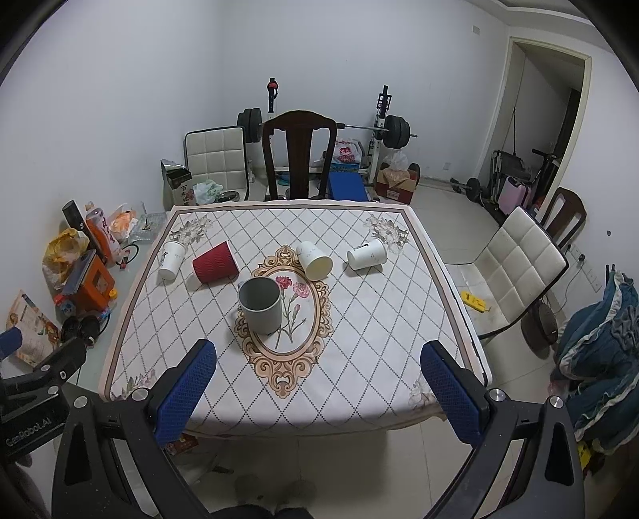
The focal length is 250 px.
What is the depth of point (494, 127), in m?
2.000
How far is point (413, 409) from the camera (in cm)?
41.0
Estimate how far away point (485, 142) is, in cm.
220.9
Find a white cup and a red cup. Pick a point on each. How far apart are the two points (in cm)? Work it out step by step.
White cup: pixel (316, 264), depth ~ 57.4 cm
Red cup: pixel (218, 264), depth ~ 55.0 cm
Offset across the image ~ 23.0 cm
Depth offset = 57.4 - 55.0 = 2.4 cm
Total distance = sqrt(offset across the image**2 + depth offset**2) = sqrt(23.0**2 + 2.4**2) = 23.1 cm
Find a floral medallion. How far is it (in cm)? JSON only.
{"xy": [284, 355], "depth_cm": 47.4}
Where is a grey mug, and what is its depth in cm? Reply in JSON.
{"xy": [260, 294], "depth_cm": 48.8}
